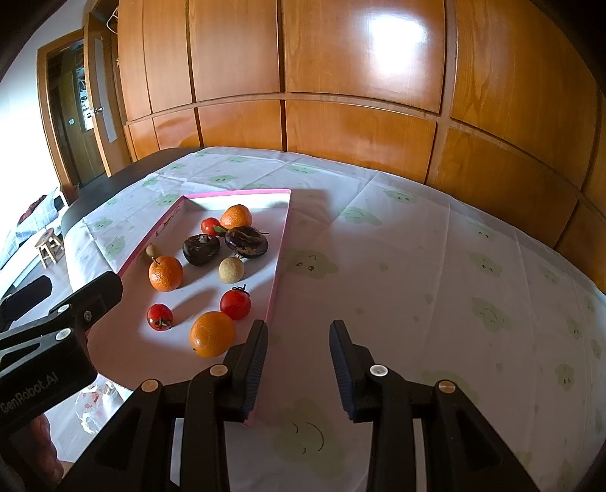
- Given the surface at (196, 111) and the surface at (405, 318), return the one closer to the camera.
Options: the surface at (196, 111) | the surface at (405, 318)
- the surface at (405, 318)
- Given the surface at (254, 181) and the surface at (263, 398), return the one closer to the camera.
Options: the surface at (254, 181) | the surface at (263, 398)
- the surface at (263, 398)
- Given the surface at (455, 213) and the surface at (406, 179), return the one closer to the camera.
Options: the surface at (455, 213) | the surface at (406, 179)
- the surface at (455, 213)
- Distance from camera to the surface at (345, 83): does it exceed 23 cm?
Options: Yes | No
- Yes
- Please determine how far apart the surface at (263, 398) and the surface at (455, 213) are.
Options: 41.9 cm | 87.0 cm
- 41.9 cm
